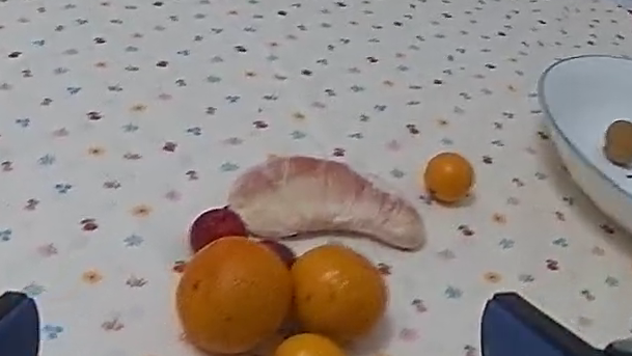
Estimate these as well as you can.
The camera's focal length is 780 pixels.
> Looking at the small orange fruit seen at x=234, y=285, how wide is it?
Approx. 4 cm
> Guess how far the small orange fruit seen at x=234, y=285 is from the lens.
Approx. 27 cm
